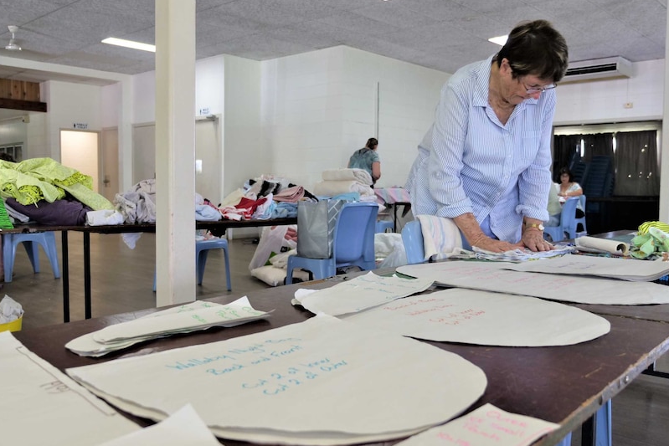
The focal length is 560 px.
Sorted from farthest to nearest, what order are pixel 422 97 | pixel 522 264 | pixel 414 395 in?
1. pixel 422 97
2. pixel 522 264
3. pixel 414 395

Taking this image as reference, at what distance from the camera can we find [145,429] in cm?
42

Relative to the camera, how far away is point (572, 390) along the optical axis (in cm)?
56

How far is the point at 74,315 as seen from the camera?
11.4 ft

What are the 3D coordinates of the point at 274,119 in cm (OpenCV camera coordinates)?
(-93, -160, 861)

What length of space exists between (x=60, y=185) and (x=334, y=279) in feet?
8.03

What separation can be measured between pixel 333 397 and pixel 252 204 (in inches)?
149

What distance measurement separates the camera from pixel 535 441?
17.0 inches

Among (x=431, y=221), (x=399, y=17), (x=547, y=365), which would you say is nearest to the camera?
(x=547, y=365)

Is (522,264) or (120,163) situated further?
(120,163)

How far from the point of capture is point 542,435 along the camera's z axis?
44cm

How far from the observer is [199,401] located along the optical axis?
485 millimetres

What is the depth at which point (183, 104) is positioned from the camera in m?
1.52

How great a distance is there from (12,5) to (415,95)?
561cm

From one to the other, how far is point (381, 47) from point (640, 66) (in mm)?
4088

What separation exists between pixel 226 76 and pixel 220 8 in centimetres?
215

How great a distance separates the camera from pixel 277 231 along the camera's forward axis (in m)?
5.05

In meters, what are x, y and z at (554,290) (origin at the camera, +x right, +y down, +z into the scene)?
(0.41, 0.13, 1.03)

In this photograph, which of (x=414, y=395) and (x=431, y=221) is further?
(x=431, y=221)

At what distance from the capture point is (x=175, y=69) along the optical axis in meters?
1.49

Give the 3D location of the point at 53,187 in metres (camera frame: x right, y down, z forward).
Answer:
(-1.53, -0.20, 3.03)

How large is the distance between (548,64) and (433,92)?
8.15 meters
